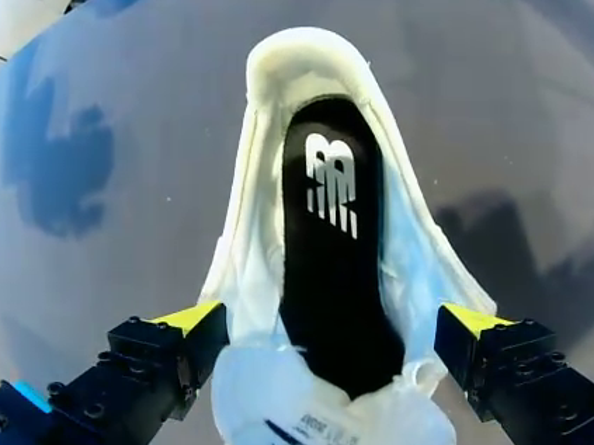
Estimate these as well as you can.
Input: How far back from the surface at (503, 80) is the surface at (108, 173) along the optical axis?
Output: 6.9 centimetres
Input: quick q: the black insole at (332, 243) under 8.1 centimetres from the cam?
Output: no
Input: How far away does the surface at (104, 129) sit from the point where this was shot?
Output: 24.9 centimetres
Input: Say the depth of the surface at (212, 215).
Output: 22.4 centimetres
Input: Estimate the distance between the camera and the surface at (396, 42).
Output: 19.5 centimetres
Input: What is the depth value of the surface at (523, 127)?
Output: 17.6 centimetres
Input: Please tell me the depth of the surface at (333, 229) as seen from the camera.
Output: 16.8 centimetres
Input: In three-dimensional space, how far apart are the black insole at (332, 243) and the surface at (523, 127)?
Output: 18.0 centimetres
